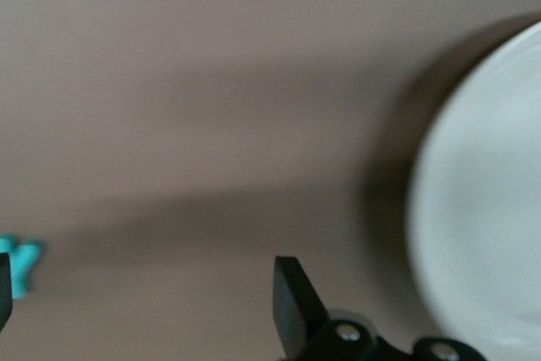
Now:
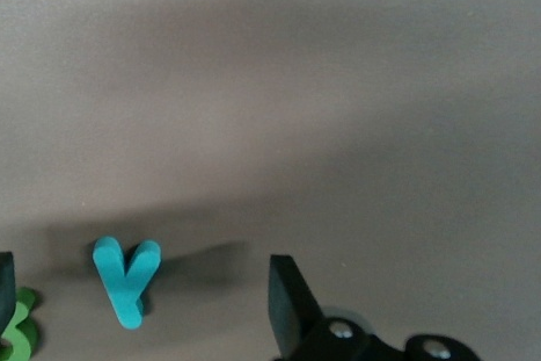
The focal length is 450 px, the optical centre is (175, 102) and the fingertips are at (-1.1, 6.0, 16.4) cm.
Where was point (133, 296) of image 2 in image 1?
[20, 278]
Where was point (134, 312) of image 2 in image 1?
[21, 289]
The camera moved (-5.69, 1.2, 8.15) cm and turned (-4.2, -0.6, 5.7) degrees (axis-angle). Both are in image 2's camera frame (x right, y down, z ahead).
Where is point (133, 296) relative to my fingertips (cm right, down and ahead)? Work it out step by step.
Same point in image 1: (20, 278)
Lens distortion: small
With the camera's turn undone = (20, 278) rotated by (4.2, 0.6, -5.7) degrees = (45, 254)
Parallax in x = 45 - 133 = -88 px
Pixels from centre = 45 - 175 = -130 px
Depth = (focal length · move right - pixels from centre · move ahead) / parallax = (450 · (-5.69) - (-130) · 8.15) / (-88) = (-2560.5 - (-1059.5)) / (-88) = -1501 / (-88) = 17.1 cm
Right of the camera = (x - centre x) · depth / focal length = (133 - 175) · 17.1 / 450 = -1.6 cm
Down from the camera = (y - centre y) · depth / focal length = (296 - 102) · 17.1 / 450 = 7.4 cm
From the fingertips = (right, down, depth) - fingertips = (-1.6, 7.4, 17.1) - (-1.1, 6.0, 16.4) = (-0.5, 1.4, 0.7) cm
Between the fingers? maybe
